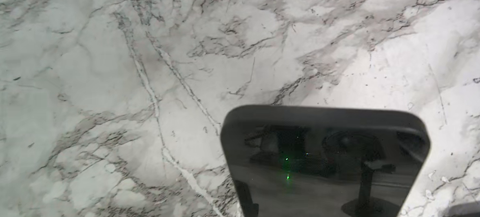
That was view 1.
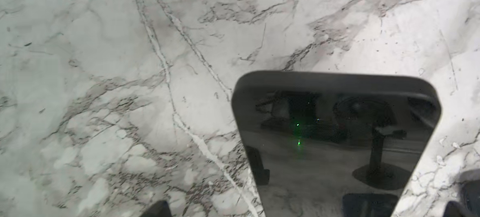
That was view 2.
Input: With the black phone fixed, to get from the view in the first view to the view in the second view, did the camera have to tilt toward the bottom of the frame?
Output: yes
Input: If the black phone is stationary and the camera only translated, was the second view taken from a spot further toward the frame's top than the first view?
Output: no
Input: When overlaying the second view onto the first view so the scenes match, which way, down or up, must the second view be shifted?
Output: down
